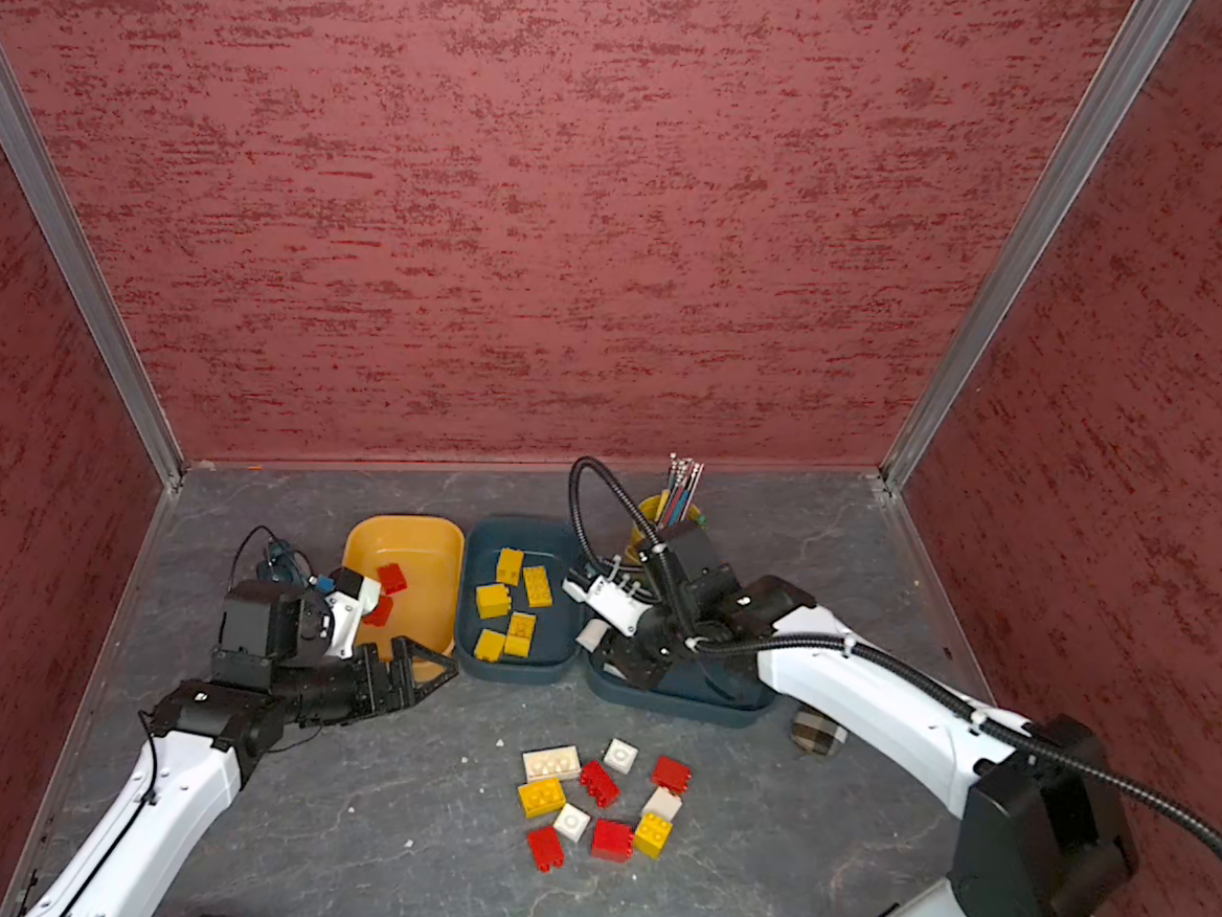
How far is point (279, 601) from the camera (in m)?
0.638
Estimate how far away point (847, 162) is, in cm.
90.1
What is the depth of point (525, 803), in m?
0.883
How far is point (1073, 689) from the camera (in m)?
0.895
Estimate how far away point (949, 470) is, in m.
1.166
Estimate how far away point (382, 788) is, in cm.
89.9
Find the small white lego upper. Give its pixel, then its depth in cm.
(618, 754), 92.5 cm
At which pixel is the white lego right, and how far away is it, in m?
(663, 802), 0.882 m
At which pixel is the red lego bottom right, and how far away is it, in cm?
(613, 844), 84.9 cm
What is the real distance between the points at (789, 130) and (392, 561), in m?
0.745
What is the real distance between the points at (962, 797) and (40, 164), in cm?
110.1
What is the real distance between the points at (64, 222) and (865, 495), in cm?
121.8
